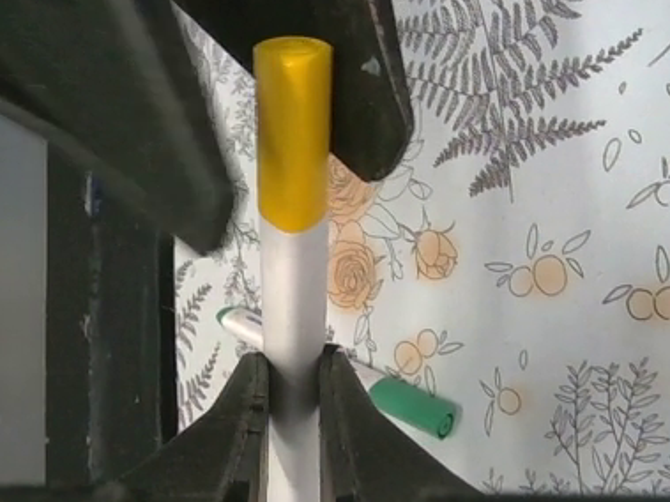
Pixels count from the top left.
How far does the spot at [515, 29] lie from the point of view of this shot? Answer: I'd say 241 millimeters.
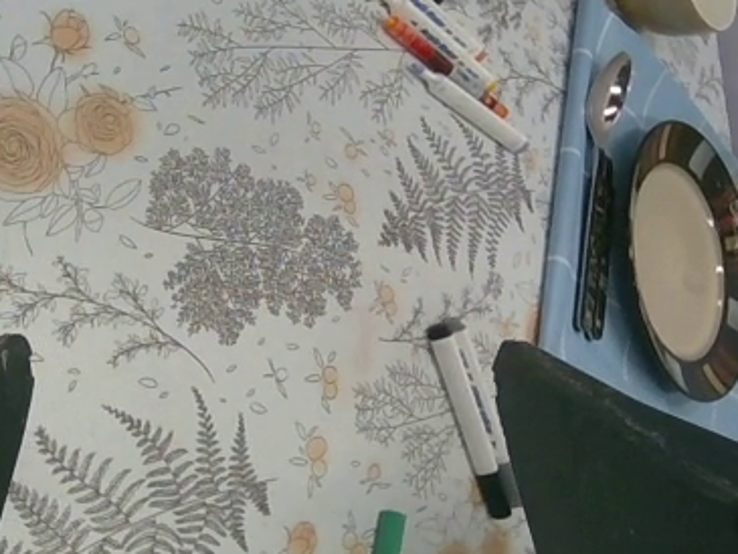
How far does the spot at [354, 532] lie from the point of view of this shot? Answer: I'd say 400 millimeters.
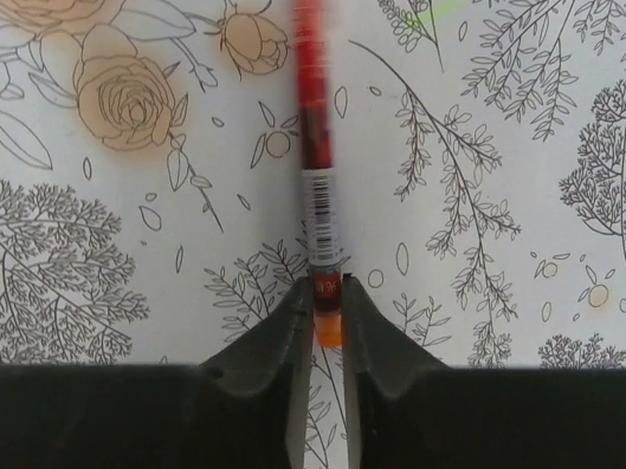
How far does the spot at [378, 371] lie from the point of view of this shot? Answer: I'd say 76 millimeters.
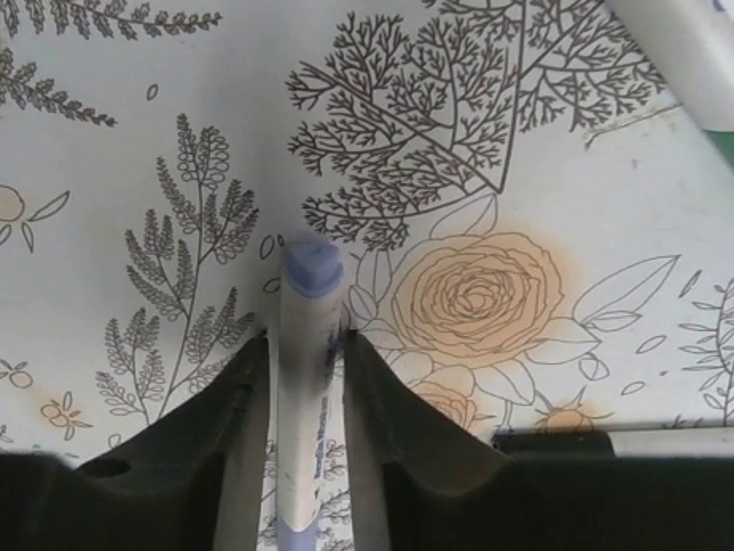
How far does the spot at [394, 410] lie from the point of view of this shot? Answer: I'd say 98 millimeters.
